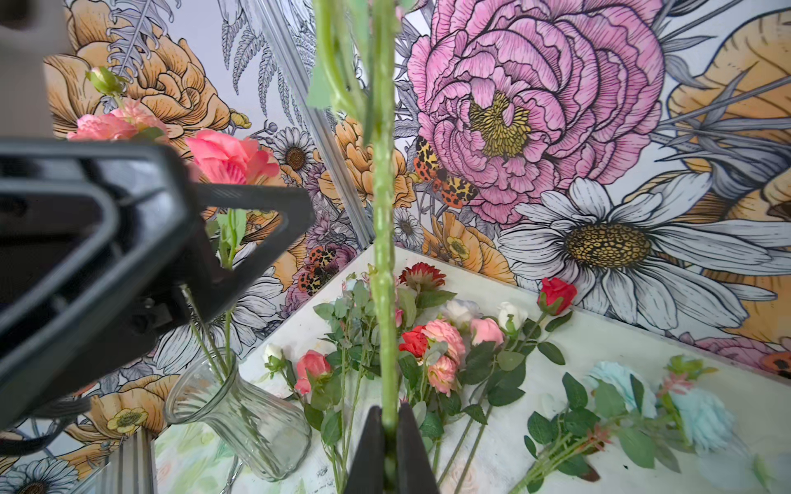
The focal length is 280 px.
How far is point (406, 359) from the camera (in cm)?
46.5
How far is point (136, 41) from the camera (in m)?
0.485
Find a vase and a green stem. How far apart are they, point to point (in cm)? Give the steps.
Vase: pixel (262, 426), depth ≈ 40.1 cm
Green stem: pixel (468, 464), depth ≈ 37.9 cm
Difference in the image plane ≈ 29.5 cm
Depth difference = 40.1 − 37.9 = 2.2 cm
Total distance = √(difference in the image plane² + depth difference²) = √(29.5² + 2.2²) = 29.6 cm
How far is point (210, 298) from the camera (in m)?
0.136
